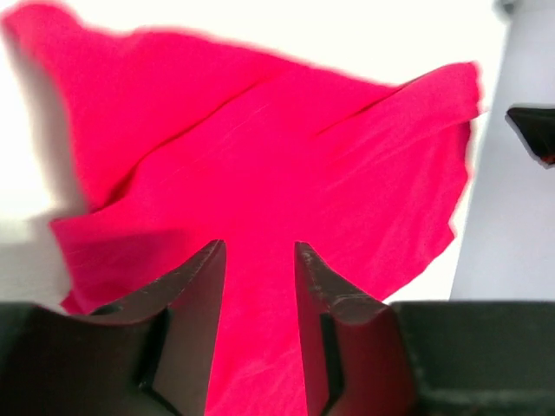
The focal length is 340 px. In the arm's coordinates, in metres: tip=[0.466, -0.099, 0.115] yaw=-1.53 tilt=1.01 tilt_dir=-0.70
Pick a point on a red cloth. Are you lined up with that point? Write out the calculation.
Red cloth: pixel (205, 140)
Going straight down, the gripper lands at: (168, 221)
Gap right in the image: about 0.023 m
Gap up in the image: about 0.047 m
Image right, in the arm's axes = (cos(yaw), sin(yaw)) = (cos(-1.53), sin(-1.53)) = (0.041, -0.999)
Image up, in the arm's axes = (-sin(yaw), cos(yaw)) = (0.999, 0.041)
Move = gap right * image right + gap up * image up = 0.023 * (0.041, -0.999) + 0.047 * (0.999, 0.041) = (0.048, -0.021) m
New position = tip + move = (0.466, -0.099) + (0.048, -0.021) = (0.514, -0.120) m
Length of the move = sqrt(0.048^2 + (-0.021)^2) = 0.052 m
Lined up (within 0.02 m)? 0.052 >= 0.02, so no
